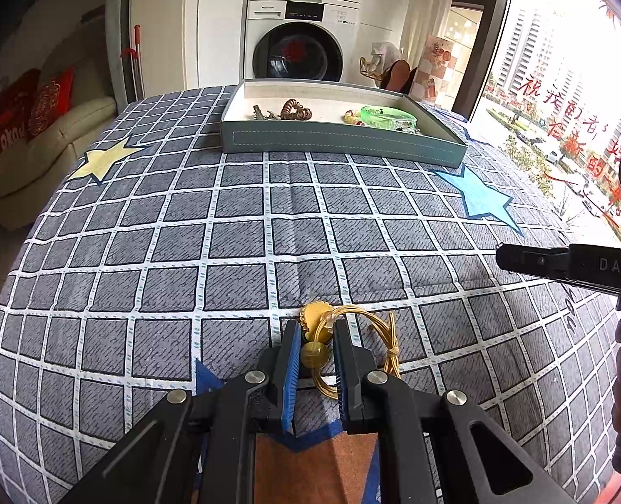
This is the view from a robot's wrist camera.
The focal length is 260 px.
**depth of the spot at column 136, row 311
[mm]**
125

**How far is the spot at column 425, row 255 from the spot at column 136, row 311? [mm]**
199

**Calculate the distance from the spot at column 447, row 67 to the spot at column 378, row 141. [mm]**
1023

